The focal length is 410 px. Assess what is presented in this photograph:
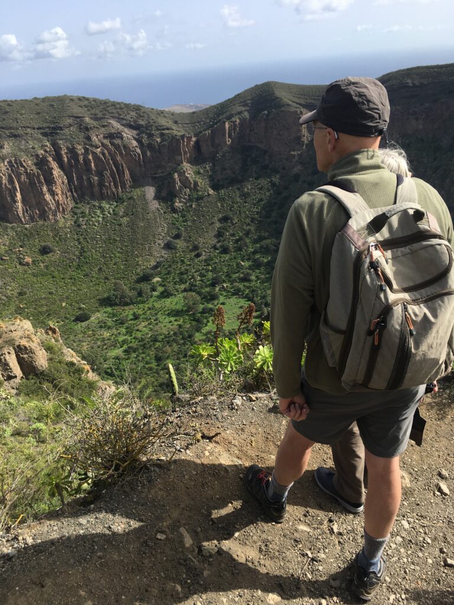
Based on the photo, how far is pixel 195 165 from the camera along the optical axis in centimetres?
3975

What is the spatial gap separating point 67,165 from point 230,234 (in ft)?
54.2

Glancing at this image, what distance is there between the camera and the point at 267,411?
3.03 metres

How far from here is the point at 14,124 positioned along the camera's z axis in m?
33.5

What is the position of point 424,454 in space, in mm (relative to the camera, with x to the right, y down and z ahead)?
(1230, 946, 2543)

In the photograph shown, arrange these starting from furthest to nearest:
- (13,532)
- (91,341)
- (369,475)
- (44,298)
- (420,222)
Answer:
(44,298)
(91,341)
(13,532)
(369,475)
(420,222)

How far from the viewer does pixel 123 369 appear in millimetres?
18000

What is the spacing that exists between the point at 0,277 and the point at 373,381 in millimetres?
29918

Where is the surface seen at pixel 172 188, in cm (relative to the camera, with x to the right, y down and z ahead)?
(-516, -1075, 3850)

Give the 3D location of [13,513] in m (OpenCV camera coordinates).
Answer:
(-1.09, 1.07, 2.07)

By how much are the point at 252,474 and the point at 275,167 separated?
38.4 m

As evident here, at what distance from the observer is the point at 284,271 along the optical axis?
1368 mm

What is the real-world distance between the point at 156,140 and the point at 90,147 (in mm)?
6166

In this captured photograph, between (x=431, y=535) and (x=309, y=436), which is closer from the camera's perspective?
(x=309, y=436)

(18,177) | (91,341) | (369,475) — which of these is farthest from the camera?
(18,177)

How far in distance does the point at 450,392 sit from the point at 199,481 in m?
2.03

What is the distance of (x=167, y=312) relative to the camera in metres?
26.5

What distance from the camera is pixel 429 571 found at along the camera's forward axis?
183cm

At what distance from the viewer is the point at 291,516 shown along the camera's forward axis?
2.11 metres

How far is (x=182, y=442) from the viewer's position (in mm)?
2605

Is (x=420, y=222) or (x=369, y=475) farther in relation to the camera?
(x=369, y=475)

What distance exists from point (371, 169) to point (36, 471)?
99.3 inches

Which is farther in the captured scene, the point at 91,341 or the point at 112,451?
the point at 91,341
